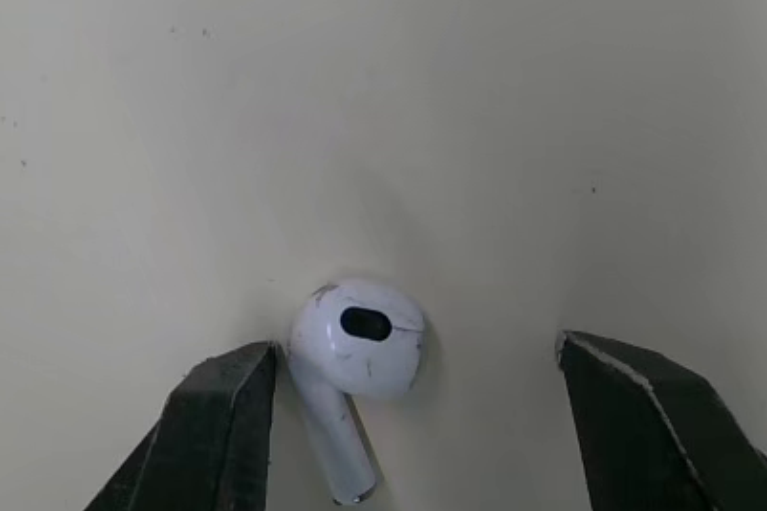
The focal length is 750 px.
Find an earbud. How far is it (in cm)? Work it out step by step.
Location: (360, 332)
Opposite edges: (316, 454), (378, 283)
Size in pixels = √((378 - 316)² + (454 - 283)²) = 182 px
True size ≈ 2.5 cm
Depth = focal length × true size / size in pixels = 750 × 2.5 / 182 = 10.3 cm
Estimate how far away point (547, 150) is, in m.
0.10
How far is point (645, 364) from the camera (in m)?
0.09
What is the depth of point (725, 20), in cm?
9.5
